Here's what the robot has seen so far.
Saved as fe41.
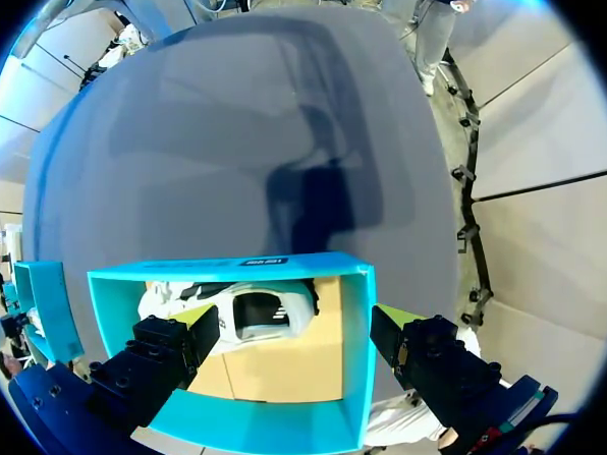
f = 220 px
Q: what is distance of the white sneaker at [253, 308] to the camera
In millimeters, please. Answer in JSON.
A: {"answer_mm": 285}
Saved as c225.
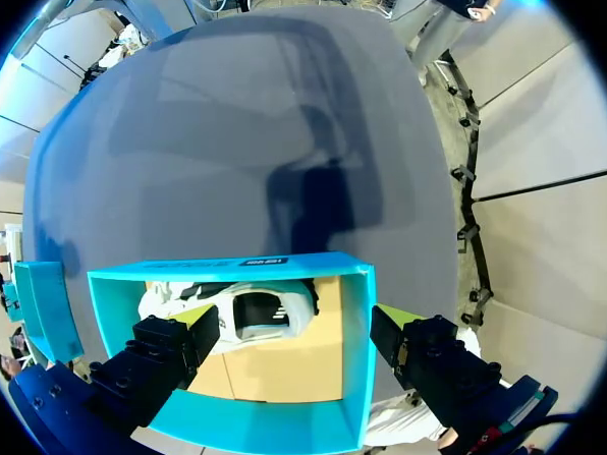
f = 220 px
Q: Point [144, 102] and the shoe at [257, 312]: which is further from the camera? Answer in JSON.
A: {"answer": "point [144, 102]"}
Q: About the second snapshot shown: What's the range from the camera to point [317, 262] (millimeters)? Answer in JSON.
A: {"answer_mm": 235}
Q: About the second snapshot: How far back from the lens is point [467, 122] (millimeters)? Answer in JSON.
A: {"answer_mm": 1083}
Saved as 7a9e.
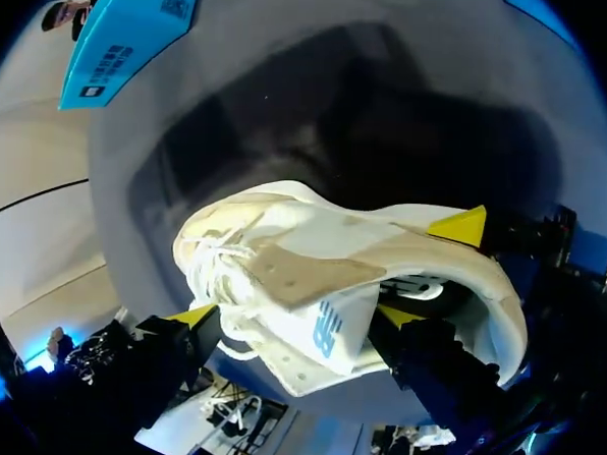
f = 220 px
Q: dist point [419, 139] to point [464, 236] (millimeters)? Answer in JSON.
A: {"answer_mm": 85}
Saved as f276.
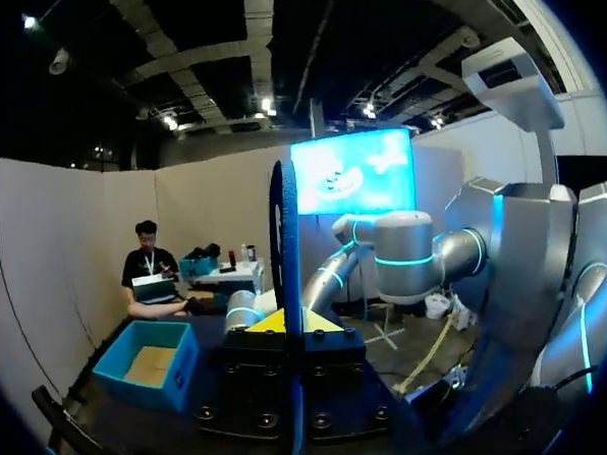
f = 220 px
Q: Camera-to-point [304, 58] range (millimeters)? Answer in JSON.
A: {"answer_mm": 3391}
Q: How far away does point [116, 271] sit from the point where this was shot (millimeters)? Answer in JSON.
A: {"answer_mm": 1791}
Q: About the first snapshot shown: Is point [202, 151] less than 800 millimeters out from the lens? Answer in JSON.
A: {"answer": true}
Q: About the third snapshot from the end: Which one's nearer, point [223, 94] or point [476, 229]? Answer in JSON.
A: {"answer": "point [223, 94]"}
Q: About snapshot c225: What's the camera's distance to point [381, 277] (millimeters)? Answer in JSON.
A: {"answer_mm": 331}
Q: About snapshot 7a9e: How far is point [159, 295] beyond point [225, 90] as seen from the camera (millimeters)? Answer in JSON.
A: {"answer_mm": 177}
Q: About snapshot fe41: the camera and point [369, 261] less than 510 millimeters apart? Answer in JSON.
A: {"answer": true}
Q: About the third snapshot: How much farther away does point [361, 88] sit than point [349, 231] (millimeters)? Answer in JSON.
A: {"answer_mm": 35}
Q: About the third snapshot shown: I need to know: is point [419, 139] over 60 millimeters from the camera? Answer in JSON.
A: {"answer": true}
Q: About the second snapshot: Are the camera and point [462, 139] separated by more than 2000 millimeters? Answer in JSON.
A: {"answer": false}
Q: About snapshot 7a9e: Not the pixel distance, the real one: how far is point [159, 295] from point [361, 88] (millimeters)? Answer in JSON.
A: {"answer_mm": 482}
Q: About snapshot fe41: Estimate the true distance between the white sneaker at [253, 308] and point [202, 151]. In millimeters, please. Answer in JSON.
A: {"answer_mm": 277}
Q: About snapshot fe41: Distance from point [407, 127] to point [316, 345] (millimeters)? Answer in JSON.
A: {"answer_mm": 423}
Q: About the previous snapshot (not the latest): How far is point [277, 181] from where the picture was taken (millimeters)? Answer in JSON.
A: {"answer_mm": 186}
